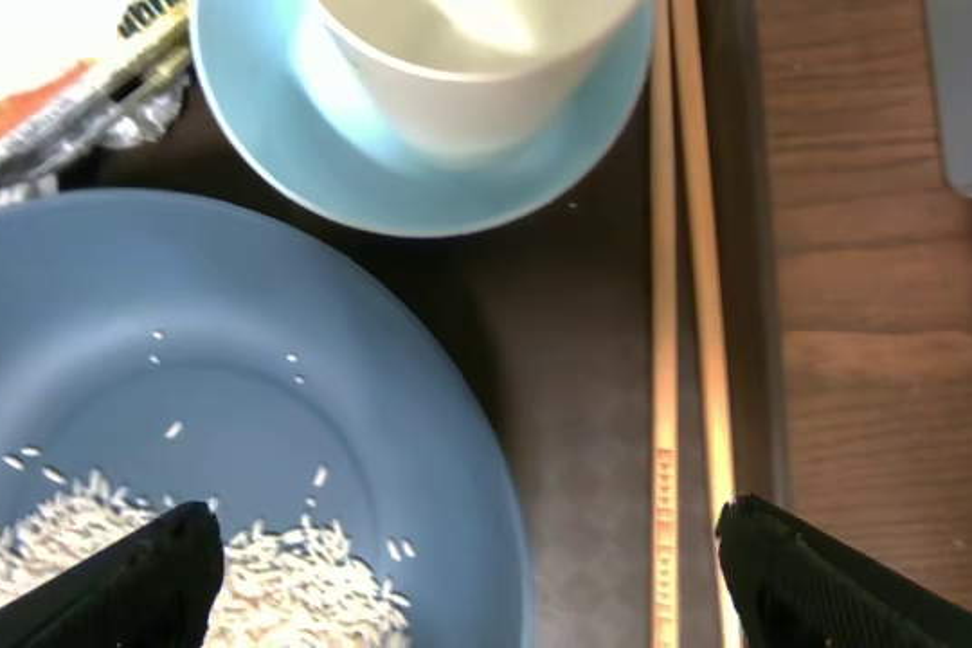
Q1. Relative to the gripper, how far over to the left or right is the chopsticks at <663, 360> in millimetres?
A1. right 63

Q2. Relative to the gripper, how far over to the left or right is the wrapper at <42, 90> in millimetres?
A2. left 121

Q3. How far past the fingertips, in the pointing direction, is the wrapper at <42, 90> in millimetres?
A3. 107

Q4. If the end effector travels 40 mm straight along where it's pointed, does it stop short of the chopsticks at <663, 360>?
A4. Yes.

